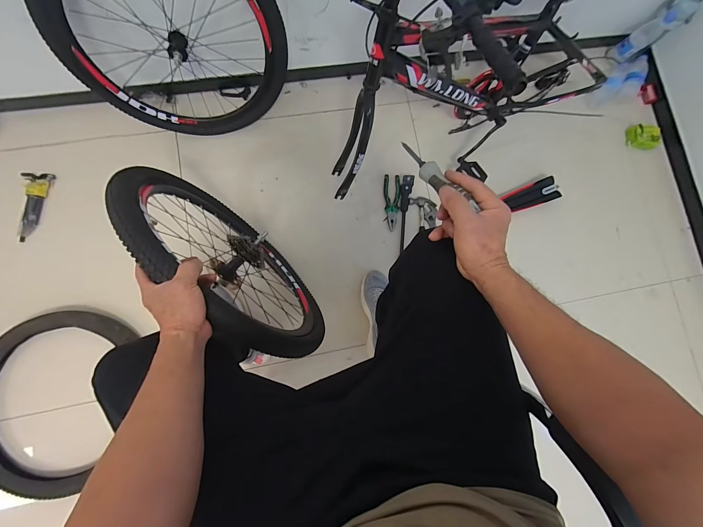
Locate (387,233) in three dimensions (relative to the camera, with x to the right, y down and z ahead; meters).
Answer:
(0.119, -0.099, 0.970)

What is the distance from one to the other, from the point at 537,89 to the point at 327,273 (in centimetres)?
99.7

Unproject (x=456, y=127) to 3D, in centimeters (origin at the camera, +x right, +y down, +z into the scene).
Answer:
(36.6, -47.5, 103.2)

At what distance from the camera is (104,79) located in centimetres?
74.5

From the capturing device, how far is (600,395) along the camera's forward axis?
26.6 centimetres

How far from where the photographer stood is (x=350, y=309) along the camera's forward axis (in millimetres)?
1006

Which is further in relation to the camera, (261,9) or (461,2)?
(261,9)

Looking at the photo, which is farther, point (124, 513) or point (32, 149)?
point (32, 149)

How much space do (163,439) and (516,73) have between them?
0.586m

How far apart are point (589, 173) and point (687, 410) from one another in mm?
1106

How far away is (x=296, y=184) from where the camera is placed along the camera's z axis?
967mm

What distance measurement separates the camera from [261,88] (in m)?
0.844

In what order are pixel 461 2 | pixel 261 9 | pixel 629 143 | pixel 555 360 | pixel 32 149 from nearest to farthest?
pixel 555 360 → pixel 461 2 → pixel 261 9 → pixel 32 149 → pixel 629 143

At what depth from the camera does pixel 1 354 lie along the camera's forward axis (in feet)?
2.679

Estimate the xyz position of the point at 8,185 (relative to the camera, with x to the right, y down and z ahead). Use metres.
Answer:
(-0.994, -0.226, 0.859)

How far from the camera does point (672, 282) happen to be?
1.011 m

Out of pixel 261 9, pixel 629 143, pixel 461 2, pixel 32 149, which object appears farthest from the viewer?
pixel 629 143

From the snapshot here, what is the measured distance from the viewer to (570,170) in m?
1.112

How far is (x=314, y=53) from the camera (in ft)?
2.987

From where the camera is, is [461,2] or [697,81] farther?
[697,81]

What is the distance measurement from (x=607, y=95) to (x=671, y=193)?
1.315 ft

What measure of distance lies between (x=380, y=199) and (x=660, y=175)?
3.175 ft

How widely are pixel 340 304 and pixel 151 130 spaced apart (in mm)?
827
